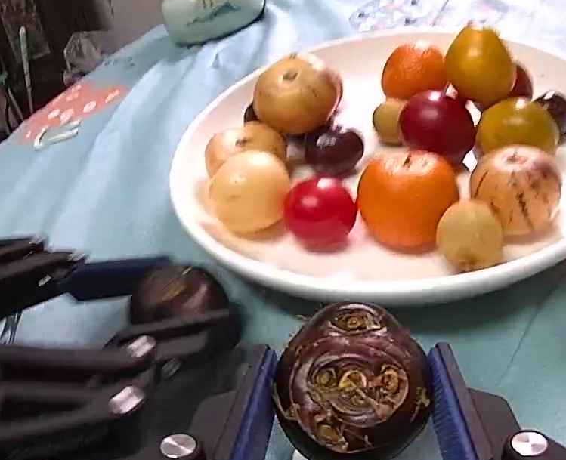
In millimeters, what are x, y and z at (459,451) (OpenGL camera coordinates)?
(32, -43, -77)

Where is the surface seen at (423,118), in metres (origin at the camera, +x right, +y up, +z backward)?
(0.069, 0.056, -0.221)

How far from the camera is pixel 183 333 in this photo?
6.82 inches

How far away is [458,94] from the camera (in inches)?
8.75

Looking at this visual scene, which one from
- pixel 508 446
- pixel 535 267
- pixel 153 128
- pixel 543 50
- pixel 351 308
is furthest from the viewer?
pixel 153 128

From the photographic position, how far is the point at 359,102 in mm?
313

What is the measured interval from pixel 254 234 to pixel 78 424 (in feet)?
0.47

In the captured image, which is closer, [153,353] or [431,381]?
[431,381]

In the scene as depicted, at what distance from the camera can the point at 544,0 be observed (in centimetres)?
39.8

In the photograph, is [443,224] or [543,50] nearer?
[443,224]

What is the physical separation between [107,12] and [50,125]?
4.303ft

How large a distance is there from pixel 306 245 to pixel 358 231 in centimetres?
2.6

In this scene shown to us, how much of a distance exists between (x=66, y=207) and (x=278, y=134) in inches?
7.47

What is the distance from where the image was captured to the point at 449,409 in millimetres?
87

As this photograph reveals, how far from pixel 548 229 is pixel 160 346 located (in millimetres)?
165

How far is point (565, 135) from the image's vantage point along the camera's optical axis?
225 millimetres

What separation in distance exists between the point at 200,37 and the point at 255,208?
0.42m

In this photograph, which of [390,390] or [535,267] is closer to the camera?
[390,390]

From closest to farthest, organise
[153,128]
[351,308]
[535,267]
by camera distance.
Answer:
[351,308], [535,267], [153,128]

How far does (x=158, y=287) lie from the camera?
190mm

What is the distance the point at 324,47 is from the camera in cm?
33.8

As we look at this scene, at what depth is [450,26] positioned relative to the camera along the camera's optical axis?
40.5cm

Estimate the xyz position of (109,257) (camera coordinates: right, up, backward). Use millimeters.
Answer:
(-108, -16, -274)
